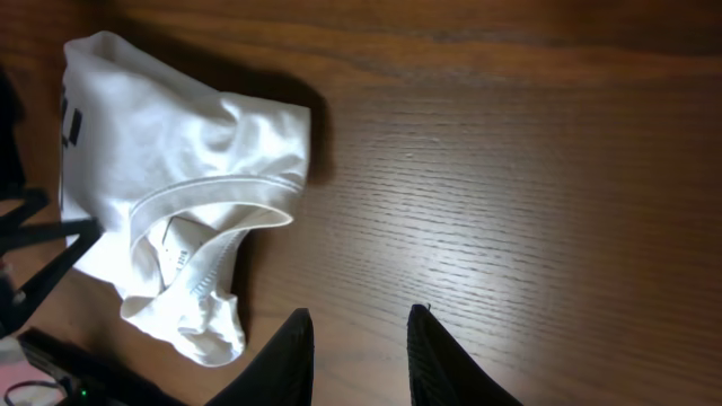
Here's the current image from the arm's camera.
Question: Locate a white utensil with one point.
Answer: This photo doesn't show any white utensil.

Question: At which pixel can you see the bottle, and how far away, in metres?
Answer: I can't tell, because I don't see any bottle.

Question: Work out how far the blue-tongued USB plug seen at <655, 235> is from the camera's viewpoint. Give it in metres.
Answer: I can't answer that: there isn't a blue-tongued USB plug in the photo.

